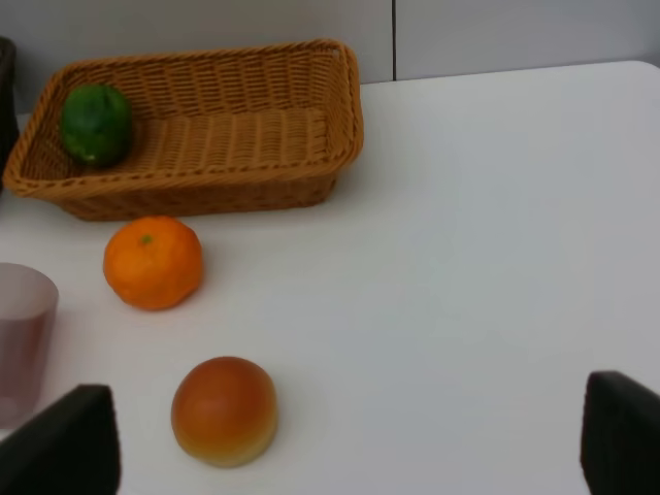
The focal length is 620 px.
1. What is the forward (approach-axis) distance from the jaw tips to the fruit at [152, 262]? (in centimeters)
around 31.9 cm
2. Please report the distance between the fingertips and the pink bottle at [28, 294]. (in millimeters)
around 394 mm
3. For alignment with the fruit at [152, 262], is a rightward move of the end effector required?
no
